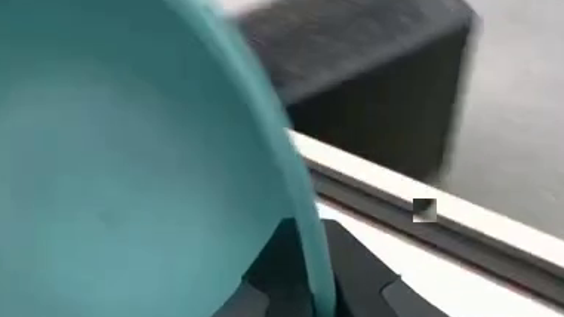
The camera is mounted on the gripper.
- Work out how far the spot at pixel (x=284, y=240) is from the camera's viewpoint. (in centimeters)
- Close to 9.3 cm.
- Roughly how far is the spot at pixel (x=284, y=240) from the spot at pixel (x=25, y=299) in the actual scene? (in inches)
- About 3.8 in, straight-line.
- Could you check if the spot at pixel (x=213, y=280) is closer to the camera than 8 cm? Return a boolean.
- False
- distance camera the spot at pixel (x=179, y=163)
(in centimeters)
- It's 12.4 cm away.
